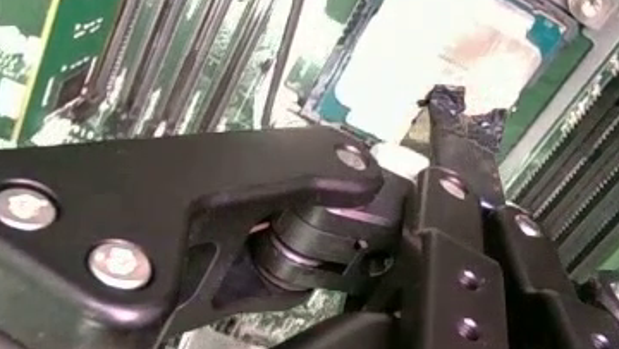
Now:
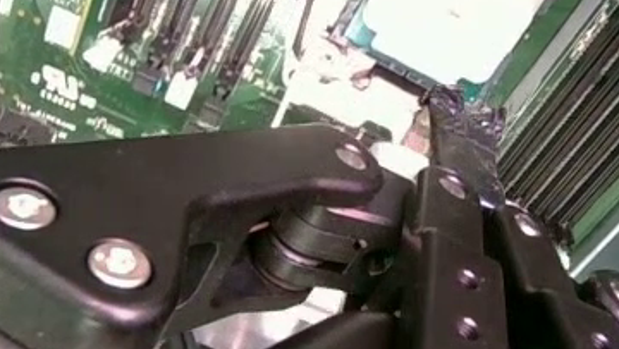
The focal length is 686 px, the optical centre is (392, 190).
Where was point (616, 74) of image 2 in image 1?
[611, 148]
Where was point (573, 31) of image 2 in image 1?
[564, 103]
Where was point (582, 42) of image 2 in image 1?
[573, 114]
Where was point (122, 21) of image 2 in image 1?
[74, 99]
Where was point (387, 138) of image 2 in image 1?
hidden
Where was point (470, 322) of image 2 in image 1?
on the gripper
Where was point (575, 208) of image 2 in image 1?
hidden
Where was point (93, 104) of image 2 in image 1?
hidden
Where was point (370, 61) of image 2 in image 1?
hidden
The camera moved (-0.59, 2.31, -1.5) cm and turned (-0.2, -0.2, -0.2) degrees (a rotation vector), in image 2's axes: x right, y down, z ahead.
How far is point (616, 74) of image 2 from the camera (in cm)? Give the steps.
Same point in image 1: (611, 148)
Lens distortion: small
With the camera's turn undone = (611, 148) rotated by (0.2, 0.2, 0.2) degrees = (614, 146)
Disparity in y = 146 - 74 = 72 px
Pixels from centre = 146 - 190 = -44 px
Depth = (focal length * move down - pixels from centre * move ahead) / disparity = (686 * 2.31 - (-44) * (-1.5)) / 72 = (1584.66 - 66) / 72 = 1518.66 / 72 = 21.1 cm
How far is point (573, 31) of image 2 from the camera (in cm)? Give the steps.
Same point in image 1: (564, 103)
Lens distortion: small
With the camera's turn undone = (564, 103) rotated by (0.2, 0.2, 0.2) degrees = (567, 101)
Disparity in y = 101 - 31 = 70 px
Pixels from centre = 101 - 190 = -89 px
Depth = (focal length * move down - pixels from centre * move ahead) / disparity = (686 * 2.31 - (-89) * (-1.5)) / 70 = (1584.66 - 133.5) / 70 = 1451.16 / 70 = 20.7 cm
